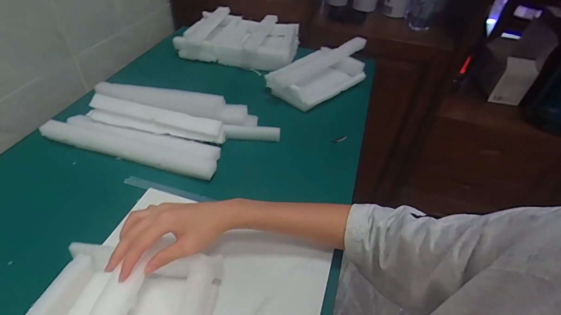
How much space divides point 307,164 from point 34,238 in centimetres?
43.5

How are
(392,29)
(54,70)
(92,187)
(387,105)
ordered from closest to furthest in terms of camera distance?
(92,187)
(54,70)
(392,29)
(387,105)

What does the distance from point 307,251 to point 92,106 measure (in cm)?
45.6

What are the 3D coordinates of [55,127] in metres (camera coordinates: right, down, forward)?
(-0.397, -0.053, 0.564)

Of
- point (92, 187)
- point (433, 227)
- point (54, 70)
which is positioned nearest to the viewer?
point (433, 227)

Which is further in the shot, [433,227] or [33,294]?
[33,294]

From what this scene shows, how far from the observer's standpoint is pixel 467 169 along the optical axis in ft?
3.567

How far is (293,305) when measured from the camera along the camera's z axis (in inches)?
15.47

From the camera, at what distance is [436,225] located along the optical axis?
315mm

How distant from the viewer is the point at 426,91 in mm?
997

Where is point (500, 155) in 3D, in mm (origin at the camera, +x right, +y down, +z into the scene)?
(707, -7, 1028)

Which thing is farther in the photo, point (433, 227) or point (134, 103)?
point (134, 103)

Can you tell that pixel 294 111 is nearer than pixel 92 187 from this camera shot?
No

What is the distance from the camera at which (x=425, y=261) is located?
0.320 m

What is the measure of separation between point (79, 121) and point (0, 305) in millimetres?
315

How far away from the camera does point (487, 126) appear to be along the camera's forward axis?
1.022m

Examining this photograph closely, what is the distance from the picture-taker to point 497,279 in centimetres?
23.1

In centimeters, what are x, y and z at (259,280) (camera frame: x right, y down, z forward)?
(-2.6, 15.5, 40.2)

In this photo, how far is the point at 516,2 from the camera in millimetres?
1323

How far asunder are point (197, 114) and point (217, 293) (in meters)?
0.320

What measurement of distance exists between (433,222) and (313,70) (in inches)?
18.94

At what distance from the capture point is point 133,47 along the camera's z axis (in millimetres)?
865

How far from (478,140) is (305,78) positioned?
67.7 centimetres
